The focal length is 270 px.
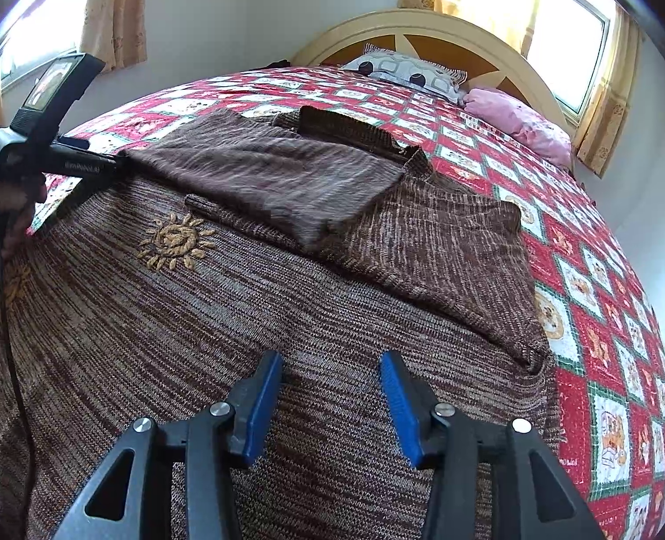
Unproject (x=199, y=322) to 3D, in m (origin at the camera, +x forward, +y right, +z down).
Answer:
(0.118, -0.064, 0.024)

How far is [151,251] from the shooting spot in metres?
0.14

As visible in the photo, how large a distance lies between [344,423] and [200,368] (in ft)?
0.22

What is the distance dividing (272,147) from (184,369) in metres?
0.20

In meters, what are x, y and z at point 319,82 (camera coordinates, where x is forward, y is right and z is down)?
(0.706, -0.040, -0.592)

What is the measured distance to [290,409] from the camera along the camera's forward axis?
0.10 meters

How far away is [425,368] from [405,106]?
0.71m

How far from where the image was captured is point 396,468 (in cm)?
8.3

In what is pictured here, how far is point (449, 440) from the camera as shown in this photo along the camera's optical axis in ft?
0.19

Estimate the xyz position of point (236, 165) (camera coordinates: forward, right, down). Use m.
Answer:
(0.207, -0.080, -0.089)

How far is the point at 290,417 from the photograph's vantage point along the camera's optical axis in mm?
96

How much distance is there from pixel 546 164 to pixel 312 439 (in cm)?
115.9

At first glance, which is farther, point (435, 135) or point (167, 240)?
point (435, 135)

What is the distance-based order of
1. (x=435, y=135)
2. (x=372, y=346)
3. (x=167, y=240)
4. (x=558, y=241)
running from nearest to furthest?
(x=372, y=346) < (x=167, y=240) < (x=558, y=241) < (x=435, y=135)

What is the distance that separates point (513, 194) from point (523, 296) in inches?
10.91

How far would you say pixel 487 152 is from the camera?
479 millimetres

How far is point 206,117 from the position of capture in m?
0.28

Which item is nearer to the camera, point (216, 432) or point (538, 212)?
point (216, 432)

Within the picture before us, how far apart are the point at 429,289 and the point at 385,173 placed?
0.13 m

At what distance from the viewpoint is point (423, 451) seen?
5.7cm

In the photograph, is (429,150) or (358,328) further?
(429,150)

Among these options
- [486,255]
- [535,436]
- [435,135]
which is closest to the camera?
[535,436]

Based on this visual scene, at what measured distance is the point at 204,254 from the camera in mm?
146
